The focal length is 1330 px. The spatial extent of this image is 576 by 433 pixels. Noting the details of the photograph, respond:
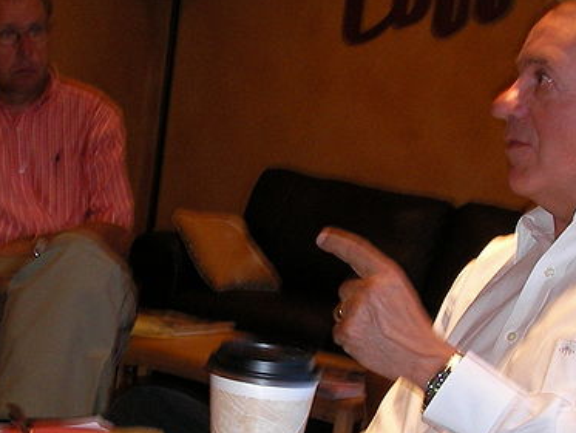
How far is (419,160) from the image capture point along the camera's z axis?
5600mm

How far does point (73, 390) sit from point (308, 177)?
304 centimetres

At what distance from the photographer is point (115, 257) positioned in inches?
117

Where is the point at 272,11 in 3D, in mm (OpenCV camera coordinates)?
(-71, -924, 6043)

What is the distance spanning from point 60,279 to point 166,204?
3.59m

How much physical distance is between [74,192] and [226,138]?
261 cm

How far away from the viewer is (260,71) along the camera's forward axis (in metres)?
6.07

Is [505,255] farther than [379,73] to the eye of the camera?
No

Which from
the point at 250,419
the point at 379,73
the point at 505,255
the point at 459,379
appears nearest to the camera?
the point at 250,419

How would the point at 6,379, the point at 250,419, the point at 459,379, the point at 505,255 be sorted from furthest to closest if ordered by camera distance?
the point at 6,379 → the point at 505,255 → the point at 459,379 → the point at 250,419

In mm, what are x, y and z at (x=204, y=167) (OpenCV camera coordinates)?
(-391, -227, 6230)

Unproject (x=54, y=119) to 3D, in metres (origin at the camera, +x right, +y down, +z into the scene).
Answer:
(-0.63, -0.26, 3.58)

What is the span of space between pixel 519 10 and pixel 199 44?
1.59m

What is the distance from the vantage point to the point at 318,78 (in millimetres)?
5884

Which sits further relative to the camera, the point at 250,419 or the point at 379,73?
the point at 379,73

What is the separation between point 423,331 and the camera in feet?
4.58

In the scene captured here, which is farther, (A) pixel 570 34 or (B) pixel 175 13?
(B) pixel 175 13

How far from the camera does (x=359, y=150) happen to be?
18.9ft

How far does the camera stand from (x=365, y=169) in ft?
18.9

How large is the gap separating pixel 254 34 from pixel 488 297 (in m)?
4.32

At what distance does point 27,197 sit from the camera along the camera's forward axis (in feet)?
11.6

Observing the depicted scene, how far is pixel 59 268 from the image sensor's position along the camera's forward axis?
2824mm

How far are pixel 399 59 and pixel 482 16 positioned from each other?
1.32ft
